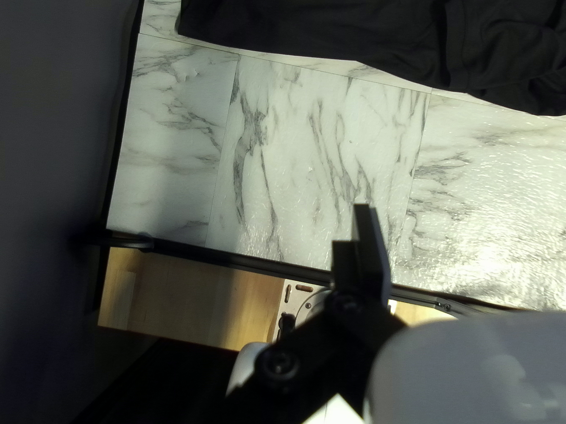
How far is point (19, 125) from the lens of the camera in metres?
0.51

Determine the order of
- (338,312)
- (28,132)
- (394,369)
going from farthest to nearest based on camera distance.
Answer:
(28,132), (338,312), (394,369)

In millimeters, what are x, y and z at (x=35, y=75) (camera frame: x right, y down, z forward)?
(-285, -157, 518)

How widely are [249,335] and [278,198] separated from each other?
0.761 ft

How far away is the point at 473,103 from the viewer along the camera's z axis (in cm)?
65.2

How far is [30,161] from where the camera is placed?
1.771 feet

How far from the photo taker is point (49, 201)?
23.47 inches

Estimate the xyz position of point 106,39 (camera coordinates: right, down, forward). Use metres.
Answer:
(-0.253, -0.249, 0.641)

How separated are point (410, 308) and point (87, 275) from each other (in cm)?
53.4

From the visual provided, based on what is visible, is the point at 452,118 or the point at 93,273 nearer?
the point at 452,118

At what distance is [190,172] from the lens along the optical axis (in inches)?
26.96

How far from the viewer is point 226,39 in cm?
66.2

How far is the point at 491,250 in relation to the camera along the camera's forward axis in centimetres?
66.2

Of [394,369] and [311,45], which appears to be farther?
[311,45]

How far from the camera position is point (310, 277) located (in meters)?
0.68

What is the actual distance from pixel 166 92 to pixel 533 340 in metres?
0.68

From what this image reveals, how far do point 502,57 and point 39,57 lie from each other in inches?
24.69

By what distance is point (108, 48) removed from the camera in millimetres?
652

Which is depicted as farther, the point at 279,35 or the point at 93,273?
the point at 93,273

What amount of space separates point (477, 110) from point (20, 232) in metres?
0.66

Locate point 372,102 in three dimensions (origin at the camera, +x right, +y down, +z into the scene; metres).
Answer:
(0.140, -0.172, 0.663)

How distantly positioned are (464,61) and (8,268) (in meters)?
0.69

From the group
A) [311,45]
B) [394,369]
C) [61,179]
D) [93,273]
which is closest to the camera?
[394,369]
